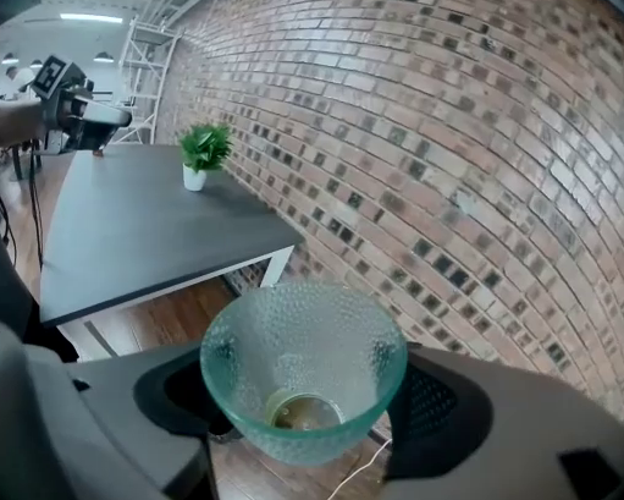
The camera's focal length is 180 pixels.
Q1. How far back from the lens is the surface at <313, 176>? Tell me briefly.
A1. I'd say 66.2cm.

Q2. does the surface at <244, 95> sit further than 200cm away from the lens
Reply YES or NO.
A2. NO

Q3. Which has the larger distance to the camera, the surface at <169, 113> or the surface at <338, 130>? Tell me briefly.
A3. It's the surface at <169, 113>.

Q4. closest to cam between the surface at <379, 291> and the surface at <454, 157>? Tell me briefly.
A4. Looks like the surface at <454, 157>.

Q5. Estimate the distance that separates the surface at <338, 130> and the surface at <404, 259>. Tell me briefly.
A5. Just about 48.1cm.

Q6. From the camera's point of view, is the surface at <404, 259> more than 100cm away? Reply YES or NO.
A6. NO

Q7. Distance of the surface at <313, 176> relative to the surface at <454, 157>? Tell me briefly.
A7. Around 46.5cm, point to point.

